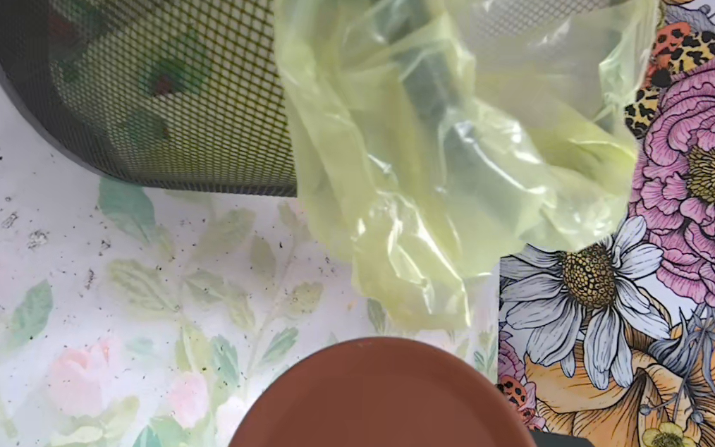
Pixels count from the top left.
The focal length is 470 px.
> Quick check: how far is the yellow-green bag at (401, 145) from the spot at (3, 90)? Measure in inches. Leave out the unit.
10.3
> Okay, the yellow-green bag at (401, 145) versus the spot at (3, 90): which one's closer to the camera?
yellow-green bag at (401, 145)
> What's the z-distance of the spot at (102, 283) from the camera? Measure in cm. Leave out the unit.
30.5
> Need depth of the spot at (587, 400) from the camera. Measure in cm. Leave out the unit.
74.7
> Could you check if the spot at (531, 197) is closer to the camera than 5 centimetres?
No.
